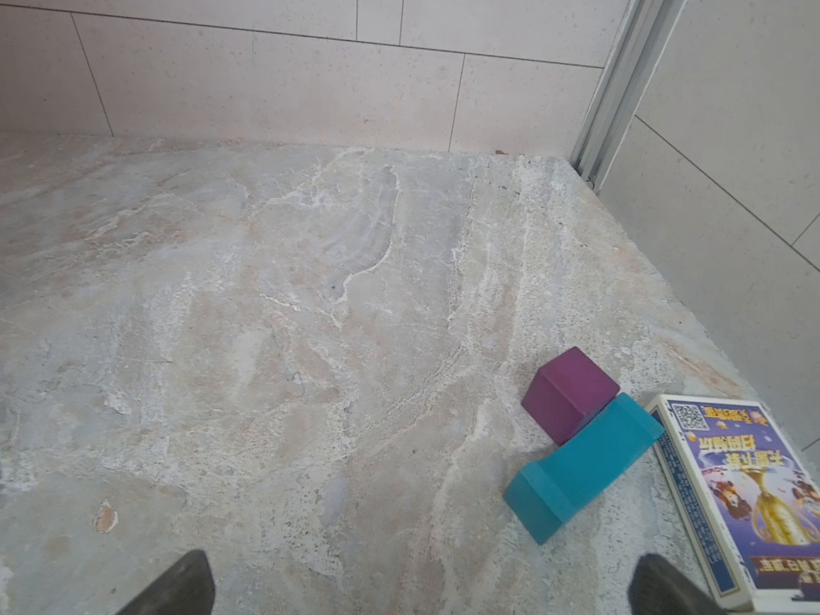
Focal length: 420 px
Input: Of two statements, 'the teal block located at column 556, row 486 is left of the centre' and 'the teal block located at column 556, row 486 is right of the centre', which is true, the second or the first?
Output: the second
Input: To drag a selection box from the center of the purple block located at column 573, row 389 to the center of the teal block located at column 556, row 486 in top-origin pixel coordinates, would the y displacement be positive or negative?
Output: positive
Input: If a hook dragged the teal block located at column 556, row 486 horizontally until it reached the nearer side edge of the picture, would it move left or right?
Output: right
